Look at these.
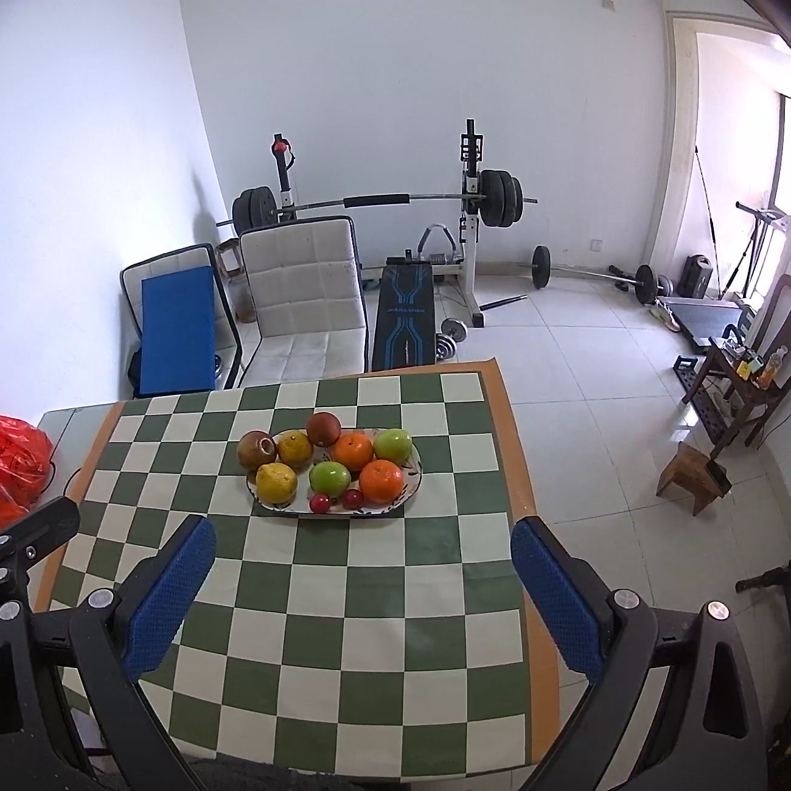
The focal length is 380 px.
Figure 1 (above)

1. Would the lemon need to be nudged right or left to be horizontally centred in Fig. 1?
right
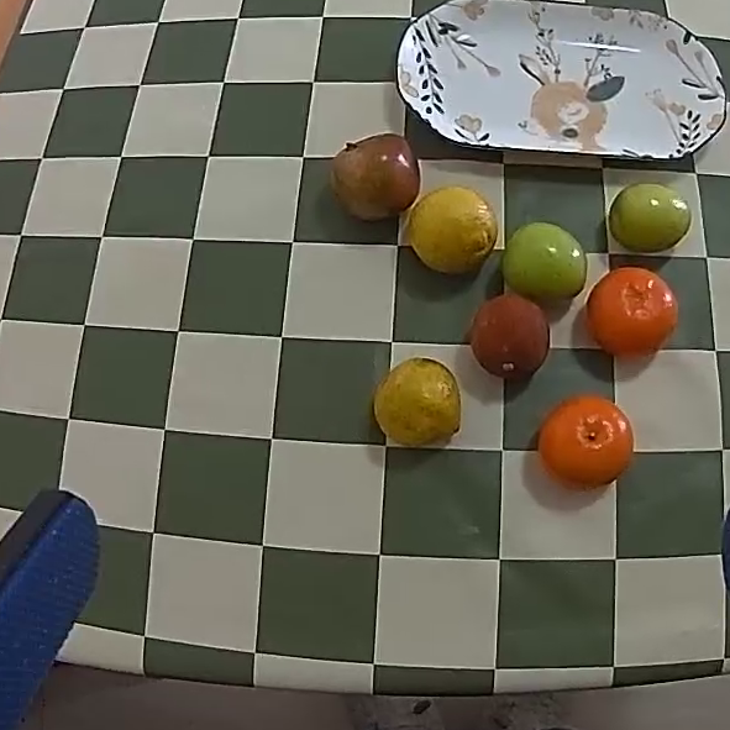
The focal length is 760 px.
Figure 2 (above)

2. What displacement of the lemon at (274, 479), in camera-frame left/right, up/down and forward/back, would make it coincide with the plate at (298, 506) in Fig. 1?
right: 3.0 cm, down: 4.6 cm and forward: 2.4 cm
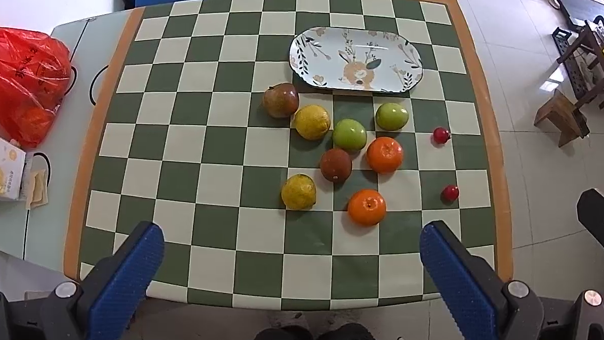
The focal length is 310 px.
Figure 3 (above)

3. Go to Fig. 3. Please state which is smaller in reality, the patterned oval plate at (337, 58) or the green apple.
the green apple
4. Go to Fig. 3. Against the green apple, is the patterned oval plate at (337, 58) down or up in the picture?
up
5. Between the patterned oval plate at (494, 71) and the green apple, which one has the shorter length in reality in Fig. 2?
the green apple
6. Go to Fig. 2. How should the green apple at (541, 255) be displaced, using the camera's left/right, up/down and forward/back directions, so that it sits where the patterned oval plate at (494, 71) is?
left: 1.8 cm, up: 15.6 cm and forward: 11.0 cm
